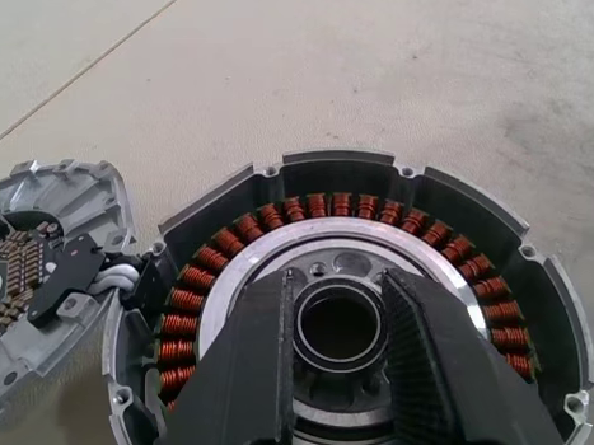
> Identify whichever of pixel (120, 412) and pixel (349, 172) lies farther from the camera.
pixel (349, 172)
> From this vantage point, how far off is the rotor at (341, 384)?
9.9 centimetres
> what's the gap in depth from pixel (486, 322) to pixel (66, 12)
12.5 centimetres
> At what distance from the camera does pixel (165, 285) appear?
11.7 centimetres
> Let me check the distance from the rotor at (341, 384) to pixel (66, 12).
21.5 centimetres
